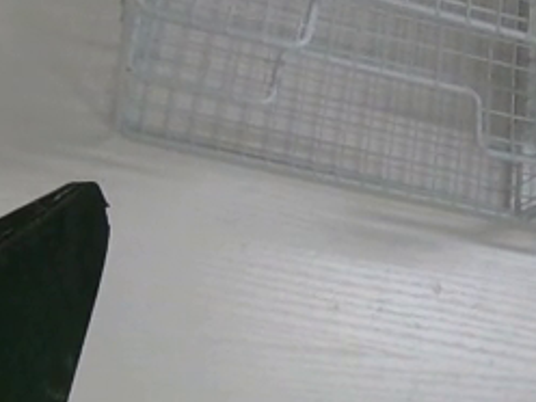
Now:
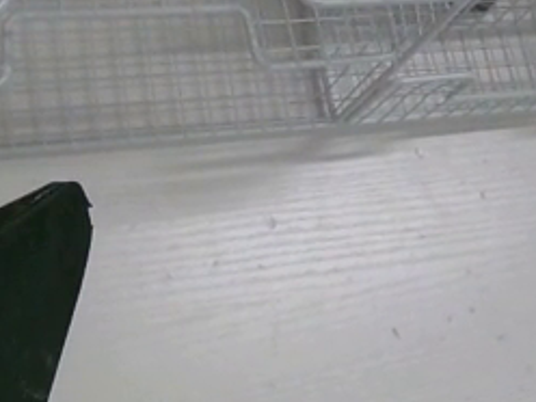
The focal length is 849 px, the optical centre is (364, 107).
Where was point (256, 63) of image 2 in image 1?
[460, 143]
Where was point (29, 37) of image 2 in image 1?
[279, 66]
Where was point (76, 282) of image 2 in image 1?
on the gripper
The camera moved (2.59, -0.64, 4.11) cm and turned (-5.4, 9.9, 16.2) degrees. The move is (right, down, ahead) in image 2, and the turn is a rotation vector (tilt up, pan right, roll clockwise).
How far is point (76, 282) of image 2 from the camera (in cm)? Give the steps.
Match in image 1: it moves with the camera, so can't triangulate
Estimated depth ≈ 14.7 cm
